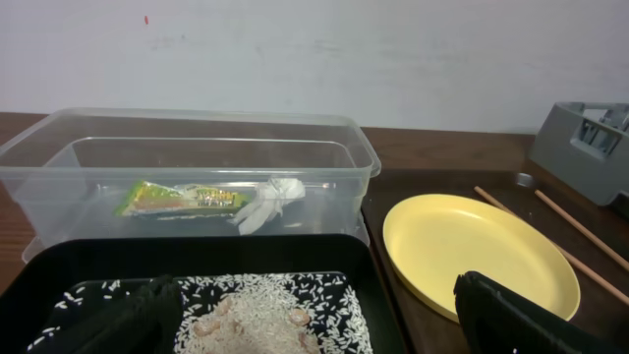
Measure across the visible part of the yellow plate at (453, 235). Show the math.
True size ≈ 17.5 cm
Opposite edges: (390, 258), (563, 257)
Apparent size = sqrt((563 - 390)^2 + (258 - 257)^2) = 173 px
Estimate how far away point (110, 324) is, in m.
0.068
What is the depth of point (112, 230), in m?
0.274
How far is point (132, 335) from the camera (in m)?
0.075
